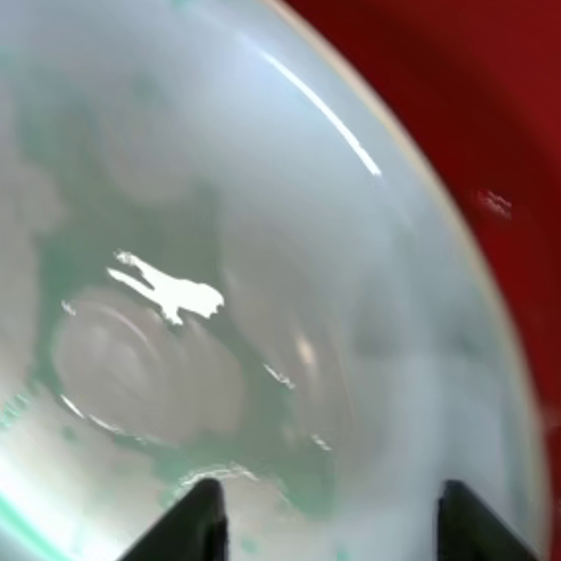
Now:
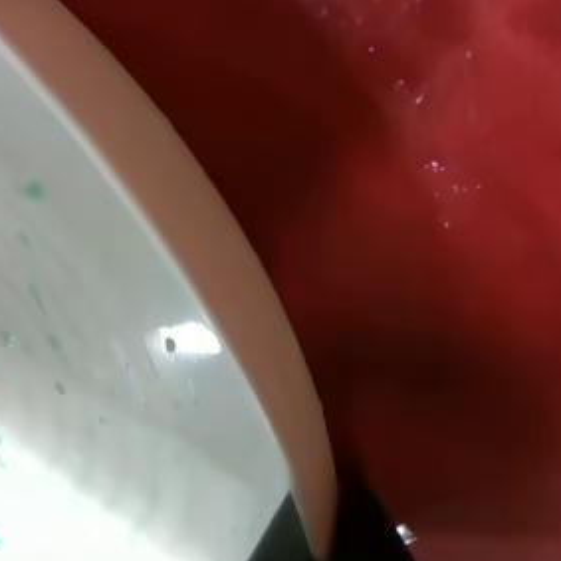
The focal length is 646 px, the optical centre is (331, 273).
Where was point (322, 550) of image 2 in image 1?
on the gripper
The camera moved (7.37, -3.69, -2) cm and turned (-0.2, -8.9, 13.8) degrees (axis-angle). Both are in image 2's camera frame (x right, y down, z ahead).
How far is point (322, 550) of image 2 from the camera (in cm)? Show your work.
Match in image 1: it moves with the camera, so can't triangulate
Depth by eye ≈ 7.5 cm
